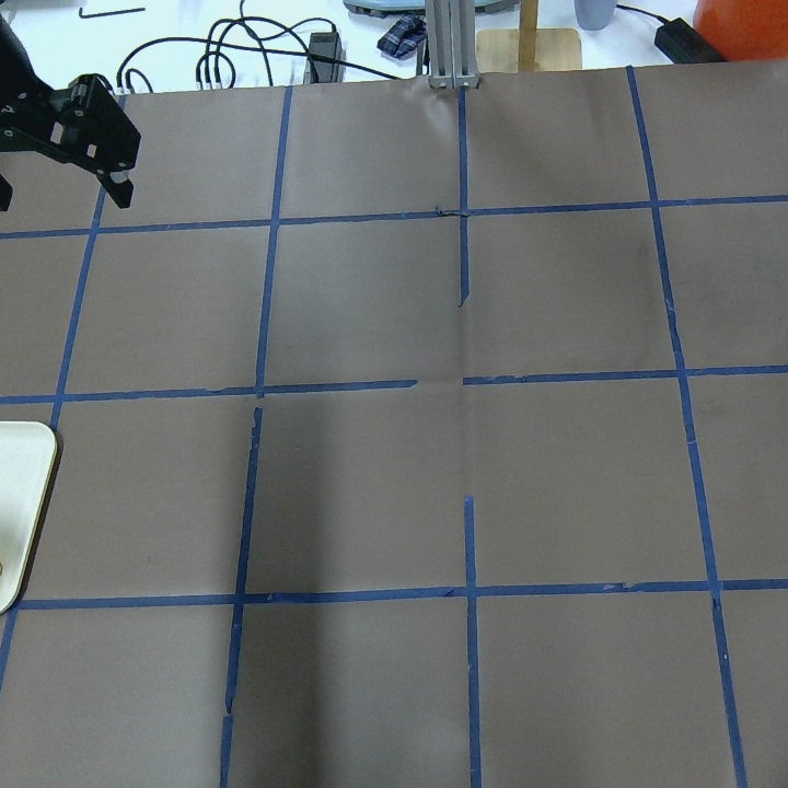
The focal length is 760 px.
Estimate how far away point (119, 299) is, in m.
0.955
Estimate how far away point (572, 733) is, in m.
0.722
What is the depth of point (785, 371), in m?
0.868
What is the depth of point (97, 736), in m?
0.746
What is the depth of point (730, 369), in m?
0.871
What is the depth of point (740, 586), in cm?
77.2
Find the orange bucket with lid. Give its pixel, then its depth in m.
(742, 31), 1.099 m
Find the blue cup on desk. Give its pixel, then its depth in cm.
(591, 14), 117.8 cm
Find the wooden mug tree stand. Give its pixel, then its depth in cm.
(531, 47), 115.0 cm
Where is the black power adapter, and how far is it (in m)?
(325, 62), 1.177 m
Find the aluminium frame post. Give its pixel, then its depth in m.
(451, 24), 0.972 m
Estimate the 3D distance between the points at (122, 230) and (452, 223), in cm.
43.2
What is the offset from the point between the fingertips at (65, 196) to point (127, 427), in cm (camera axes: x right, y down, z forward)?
-8.9, 18.4, 31.9
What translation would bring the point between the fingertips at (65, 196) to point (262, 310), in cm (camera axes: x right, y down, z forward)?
5.2, 4.2, 38.0
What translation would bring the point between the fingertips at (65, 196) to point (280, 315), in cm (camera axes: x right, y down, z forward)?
7.6, 5.0, 37.5
